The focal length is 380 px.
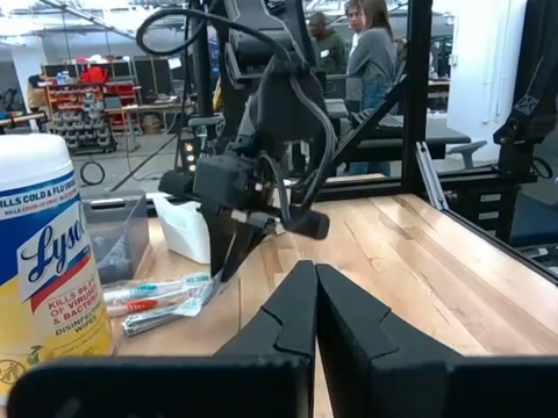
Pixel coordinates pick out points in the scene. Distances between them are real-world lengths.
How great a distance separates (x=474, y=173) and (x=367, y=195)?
24.5 cm

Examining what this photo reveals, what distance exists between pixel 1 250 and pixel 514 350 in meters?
0.423

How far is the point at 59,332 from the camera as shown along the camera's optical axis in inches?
10.83

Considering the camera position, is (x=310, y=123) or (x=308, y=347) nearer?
(x=308, y=347)

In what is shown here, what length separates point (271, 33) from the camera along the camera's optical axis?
31.8 cm

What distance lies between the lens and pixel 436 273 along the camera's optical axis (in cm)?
47.7

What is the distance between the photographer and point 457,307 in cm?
41.0

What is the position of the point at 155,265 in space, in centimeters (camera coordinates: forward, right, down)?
(54.0, -17.8, 8.1)

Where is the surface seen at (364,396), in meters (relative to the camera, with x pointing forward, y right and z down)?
(0.063, 0.014, 0.032)

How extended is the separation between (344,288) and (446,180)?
76.5 cm

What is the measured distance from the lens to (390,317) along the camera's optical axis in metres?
0.072

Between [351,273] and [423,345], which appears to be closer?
[423,345]

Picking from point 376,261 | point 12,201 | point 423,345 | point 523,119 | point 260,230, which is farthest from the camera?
point 523,119

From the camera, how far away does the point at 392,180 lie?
81.1 centimetres

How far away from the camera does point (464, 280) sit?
459 mm

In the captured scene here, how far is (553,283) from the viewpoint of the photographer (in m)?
0.440

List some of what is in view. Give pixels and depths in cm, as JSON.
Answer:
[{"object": "table", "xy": [416, 269], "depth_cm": 48.9}]

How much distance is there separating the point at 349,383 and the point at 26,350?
11.25 inches
